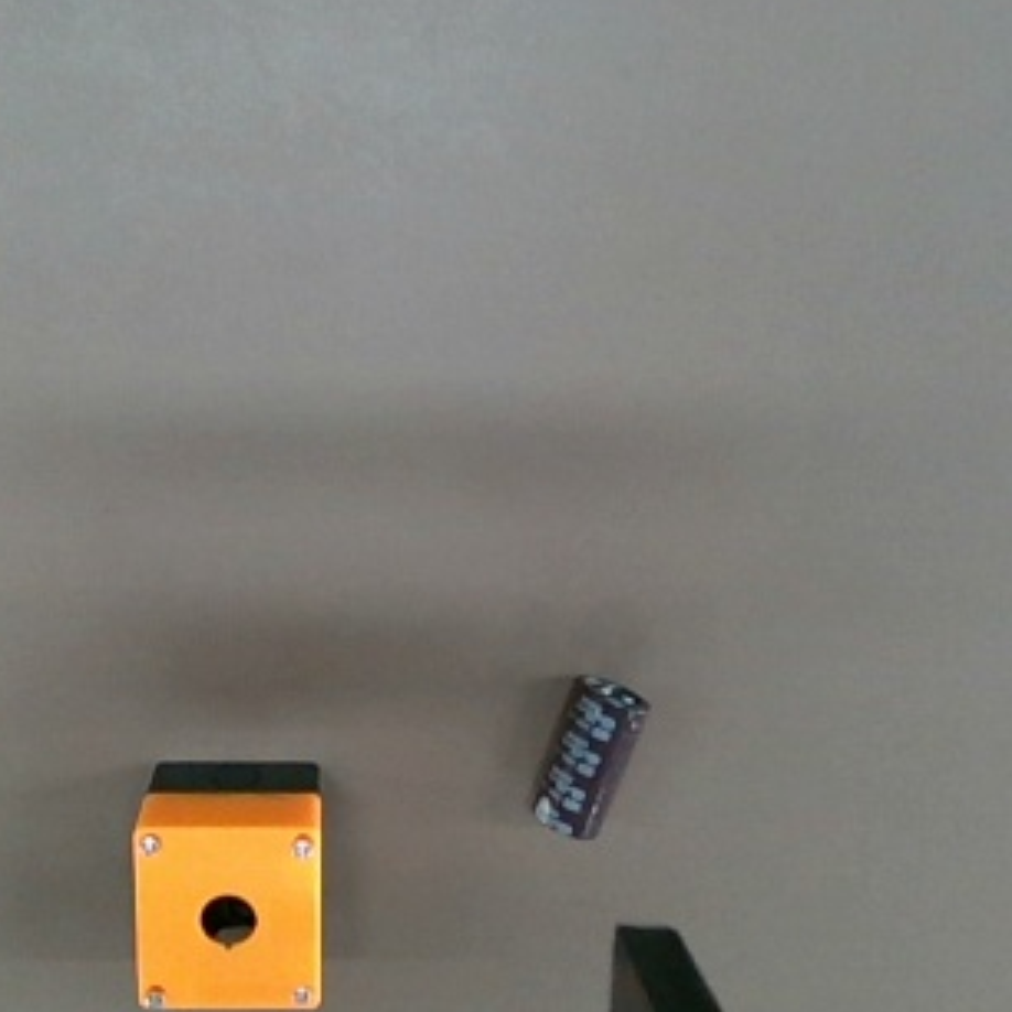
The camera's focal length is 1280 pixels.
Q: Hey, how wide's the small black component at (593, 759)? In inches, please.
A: 1.3 inches.
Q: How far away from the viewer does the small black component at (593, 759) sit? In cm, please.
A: 52.2 centimeters.
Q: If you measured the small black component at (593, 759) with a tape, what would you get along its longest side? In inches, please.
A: 2.6 inches.
